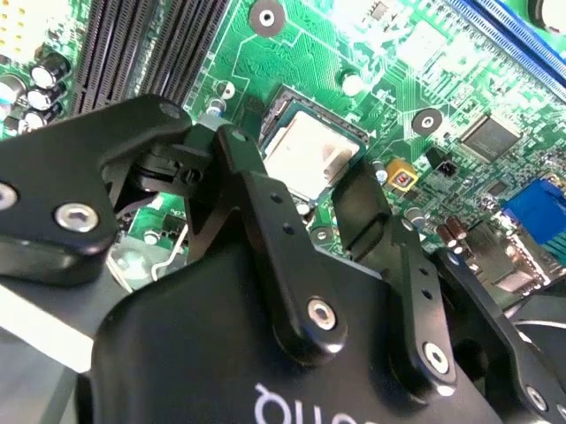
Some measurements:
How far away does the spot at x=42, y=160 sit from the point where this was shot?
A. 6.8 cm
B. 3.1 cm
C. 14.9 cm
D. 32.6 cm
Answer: A. 6.8 cm
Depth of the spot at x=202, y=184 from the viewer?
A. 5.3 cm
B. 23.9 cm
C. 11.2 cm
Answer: C. 11.2 cm
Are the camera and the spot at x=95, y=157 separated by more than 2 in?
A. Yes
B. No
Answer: A. Yes
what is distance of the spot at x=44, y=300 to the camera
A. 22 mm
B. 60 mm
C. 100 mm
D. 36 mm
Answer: B. 60 mm
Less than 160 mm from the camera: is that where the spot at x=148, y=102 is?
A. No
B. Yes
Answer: B. Yes
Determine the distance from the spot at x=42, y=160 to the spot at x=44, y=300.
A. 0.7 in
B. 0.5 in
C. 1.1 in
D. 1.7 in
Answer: C. 1.1 in
